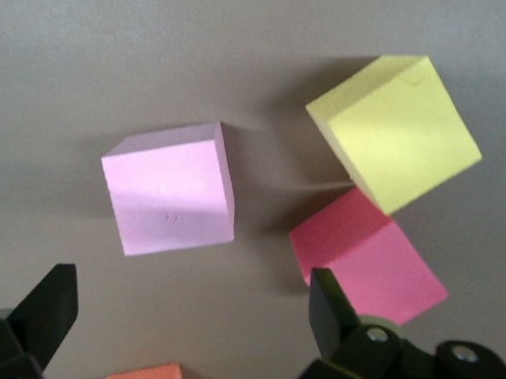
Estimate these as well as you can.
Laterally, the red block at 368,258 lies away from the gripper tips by 95 mm right.
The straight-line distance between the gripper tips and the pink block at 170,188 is 65 mm.
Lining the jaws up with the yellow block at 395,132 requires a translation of 102 mm right and 61 mm up.
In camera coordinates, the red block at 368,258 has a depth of 223 mm.
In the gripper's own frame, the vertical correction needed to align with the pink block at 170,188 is 30 mm up.
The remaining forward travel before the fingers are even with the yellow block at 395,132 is 48 mm.
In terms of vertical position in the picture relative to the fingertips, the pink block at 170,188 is further up.
